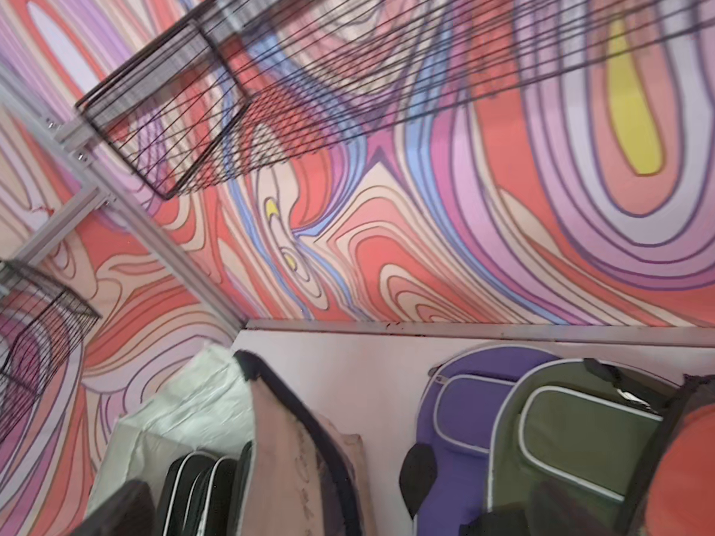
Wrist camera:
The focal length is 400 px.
From the hand's current position, the purple case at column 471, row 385 is to the right.
The purple case lies ahead of the gripper tips, along the gripper axis, by 308 millimetres.
